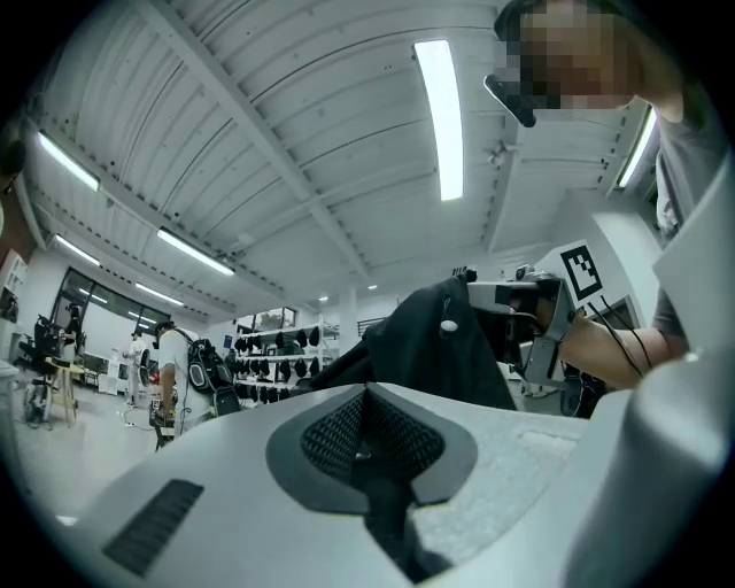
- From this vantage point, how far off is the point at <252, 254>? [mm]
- 2450 mm.
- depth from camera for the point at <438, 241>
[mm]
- Estimated at 2515 mm.
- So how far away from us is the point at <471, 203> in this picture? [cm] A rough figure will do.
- 184 cm or so.
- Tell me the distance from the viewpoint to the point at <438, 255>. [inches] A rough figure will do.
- The point at <438, 255> sits about 108 in away.
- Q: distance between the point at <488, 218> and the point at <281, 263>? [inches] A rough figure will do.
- ~130 in
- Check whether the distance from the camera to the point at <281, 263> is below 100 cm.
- no
